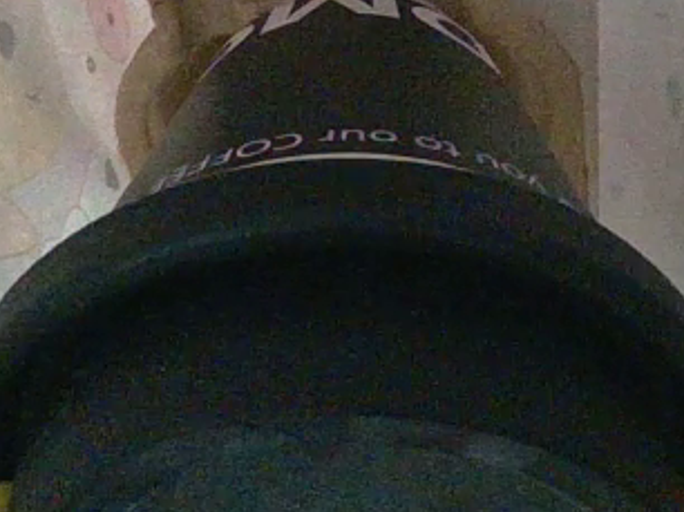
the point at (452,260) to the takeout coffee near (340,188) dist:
1 cm
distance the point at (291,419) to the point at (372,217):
2 cm
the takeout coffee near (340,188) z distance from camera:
7 cm
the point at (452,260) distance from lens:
7 cm
